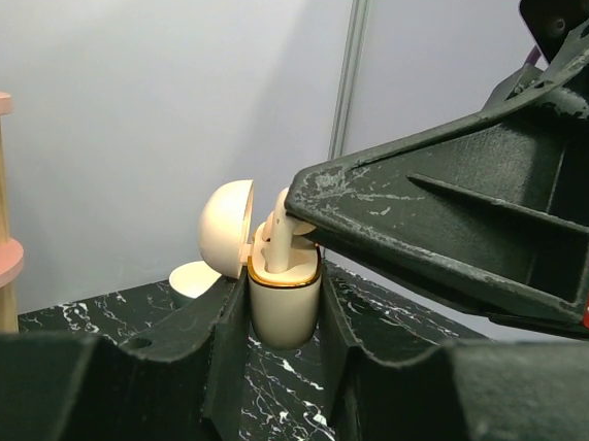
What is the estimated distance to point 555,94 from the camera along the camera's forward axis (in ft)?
0.379

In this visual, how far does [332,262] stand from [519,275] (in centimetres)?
92.7

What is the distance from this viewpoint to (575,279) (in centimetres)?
10.4

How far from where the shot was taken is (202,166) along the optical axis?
2.655 feet

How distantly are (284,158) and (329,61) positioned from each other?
10.18 inches

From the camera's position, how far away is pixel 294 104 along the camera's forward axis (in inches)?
36.67

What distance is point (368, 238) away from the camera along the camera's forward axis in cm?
11.1

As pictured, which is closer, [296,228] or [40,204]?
[296,228]

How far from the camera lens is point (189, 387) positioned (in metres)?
0.053

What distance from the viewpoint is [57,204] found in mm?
636

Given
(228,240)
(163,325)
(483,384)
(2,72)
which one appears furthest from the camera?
(2,72)

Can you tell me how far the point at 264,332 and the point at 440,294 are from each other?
56 millimetres

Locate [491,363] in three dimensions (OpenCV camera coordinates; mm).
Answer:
(16, 12, 33)

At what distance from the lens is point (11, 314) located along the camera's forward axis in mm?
478

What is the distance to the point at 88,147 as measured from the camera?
64.3 centimetres

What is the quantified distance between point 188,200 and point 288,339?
72.9 centimetres

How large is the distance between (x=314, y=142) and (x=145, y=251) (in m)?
0.489

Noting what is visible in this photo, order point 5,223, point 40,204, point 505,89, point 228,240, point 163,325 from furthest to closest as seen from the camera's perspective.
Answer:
point 40,204 > point 5,223 > point 505,89 > point 228,240 > point 163,325

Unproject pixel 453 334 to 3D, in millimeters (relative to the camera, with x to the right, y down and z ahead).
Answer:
(303, 218, 769)

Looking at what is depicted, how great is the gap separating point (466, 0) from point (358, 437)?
3.048ft

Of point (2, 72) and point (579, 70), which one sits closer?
point (579, 70)

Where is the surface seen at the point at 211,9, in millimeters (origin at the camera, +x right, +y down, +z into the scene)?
(-149, -380, 717)

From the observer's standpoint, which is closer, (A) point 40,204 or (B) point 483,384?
(B) point 483,384
